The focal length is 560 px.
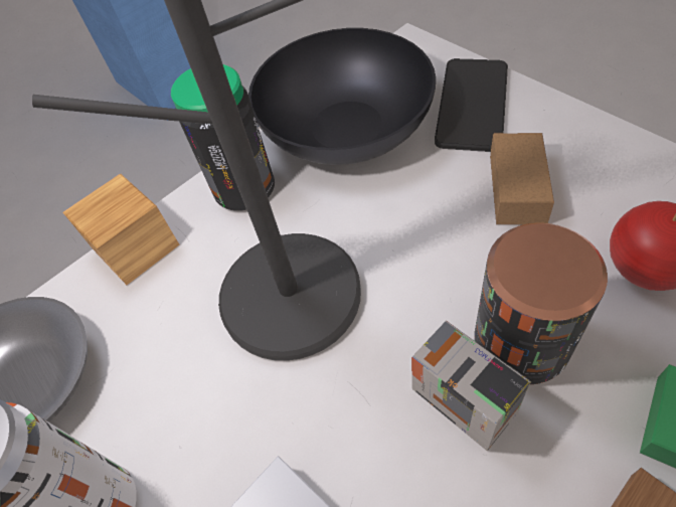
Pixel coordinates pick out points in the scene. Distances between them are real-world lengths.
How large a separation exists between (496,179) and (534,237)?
155 millimetres

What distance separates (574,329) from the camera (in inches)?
13.64

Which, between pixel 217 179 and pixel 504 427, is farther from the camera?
pixel 217 179

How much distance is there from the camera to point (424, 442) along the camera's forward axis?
0.402 m

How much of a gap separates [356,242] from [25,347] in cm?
30.1

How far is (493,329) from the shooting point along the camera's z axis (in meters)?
0.378

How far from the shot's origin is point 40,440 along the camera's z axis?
0.301 metres

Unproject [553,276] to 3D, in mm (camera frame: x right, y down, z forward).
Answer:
(134, 14, 343)

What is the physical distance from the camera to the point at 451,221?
0.514 metres

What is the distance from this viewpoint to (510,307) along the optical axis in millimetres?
340

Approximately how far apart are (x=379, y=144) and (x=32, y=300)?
330mm

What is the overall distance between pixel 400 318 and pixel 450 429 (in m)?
0.099

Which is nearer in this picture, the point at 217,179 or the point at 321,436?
the point at 321,436

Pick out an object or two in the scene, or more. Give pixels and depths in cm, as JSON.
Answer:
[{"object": "phone", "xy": [472, 104], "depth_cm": 59.1}, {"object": "jar", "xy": [6, 462], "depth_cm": 27.8}, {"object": "box", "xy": [520, 179], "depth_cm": 49.1}, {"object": "bowl", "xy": [11, 358], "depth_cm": 48.1}]

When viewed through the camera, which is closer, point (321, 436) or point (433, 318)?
point (321, 436)

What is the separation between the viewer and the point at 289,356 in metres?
0.444

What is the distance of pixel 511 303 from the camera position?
33.9 centimetres

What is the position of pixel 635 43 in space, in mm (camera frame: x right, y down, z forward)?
(933, -658, 1721)
